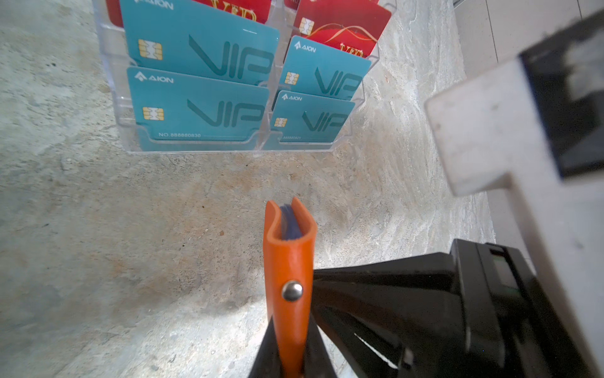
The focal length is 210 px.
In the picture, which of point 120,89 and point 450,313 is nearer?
point 450,313

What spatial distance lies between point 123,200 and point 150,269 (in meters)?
0.05

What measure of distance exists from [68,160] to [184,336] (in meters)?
0.13

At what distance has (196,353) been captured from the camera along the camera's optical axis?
15.5 cm

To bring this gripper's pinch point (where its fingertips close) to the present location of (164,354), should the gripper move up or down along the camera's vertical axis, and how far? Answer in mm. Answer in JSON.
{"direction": "down", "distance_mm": 48}

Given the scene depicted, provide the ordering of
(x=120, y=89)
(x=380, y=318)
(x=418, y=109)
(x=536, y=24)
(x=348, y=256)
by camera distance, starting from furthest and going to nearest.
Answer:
(x=536, y=24) > (x=418, y=109) > (x=348, y=256) > (x=120, y=89) > (x=380, y=318)

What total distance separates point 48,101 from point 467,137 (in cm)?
21.7

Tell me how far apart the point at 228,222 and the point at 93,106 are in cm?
11.7

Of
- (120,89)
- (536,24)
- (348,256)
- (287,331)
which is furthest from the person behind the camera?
(536,24)

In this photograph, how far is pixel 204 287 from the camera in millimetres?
163

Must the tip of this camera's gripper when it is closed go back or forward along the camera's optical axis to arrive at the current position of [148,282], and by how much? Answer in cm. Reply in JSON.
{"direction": "forward", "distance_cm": 5.2}

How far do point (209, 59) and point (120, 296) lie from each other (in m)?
0.15

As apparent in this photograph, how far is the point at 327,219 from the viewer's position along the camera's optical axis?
235 millimetres

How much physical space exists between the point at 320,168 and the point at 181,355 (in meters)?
0.20

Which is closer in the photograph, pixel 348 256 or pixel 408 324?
pixel 408 324

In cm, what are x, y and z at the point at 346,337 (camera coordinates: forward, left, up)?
(11.4, -3.0, -6.9)

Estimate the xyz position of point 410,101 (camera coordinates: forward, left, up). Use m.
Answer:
(0.362, -0.204, 0.160)

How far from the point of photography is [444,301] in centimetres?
7.8

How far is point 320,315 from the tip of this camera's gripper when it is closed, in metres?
0.03

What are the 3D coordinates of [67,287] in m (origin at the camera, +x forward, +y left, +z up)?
(0.125, 0.134, -0.048)

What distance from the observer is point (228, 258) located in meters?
0.17

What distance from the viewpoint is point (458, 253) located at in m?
0.10

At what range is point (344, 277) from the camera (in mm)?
113

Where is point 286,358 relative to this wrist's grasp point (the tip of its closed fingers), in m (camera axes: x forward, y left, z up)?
(-0.028, 0.001, 0.005)

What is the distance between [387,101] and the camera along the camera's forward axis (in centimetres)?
32.6

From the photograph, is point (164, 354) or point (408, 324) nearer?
point (408, 324)

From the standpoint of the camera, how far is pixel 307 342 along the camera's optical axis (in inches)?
2.82
